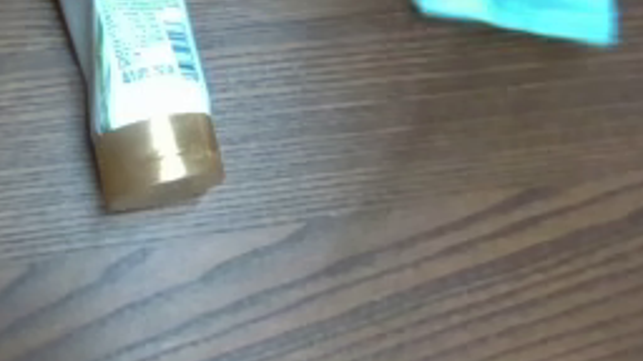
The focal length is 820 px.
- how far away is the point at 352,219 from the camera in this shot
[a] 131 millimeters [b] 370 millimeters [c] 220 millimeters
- [b] 370 millimeters
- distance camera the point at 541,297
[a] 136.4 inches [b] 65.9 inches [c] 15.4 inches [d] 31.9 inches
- [c] 15.4 inches
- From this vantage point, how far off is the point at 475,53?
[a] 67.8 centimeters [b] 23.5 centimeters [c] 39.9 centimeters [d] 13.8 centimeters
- [c] 39.9 centimeters
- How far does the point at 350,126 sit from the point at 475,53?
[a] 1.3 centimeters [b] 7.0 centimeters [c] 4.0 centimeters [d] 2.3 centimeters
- [b] 7.0 centimeters
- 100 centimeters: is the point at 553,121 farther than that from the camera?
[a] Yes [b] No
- [b] No
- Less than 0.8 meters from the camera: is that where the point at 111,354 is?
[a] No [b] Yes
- [b] Yes
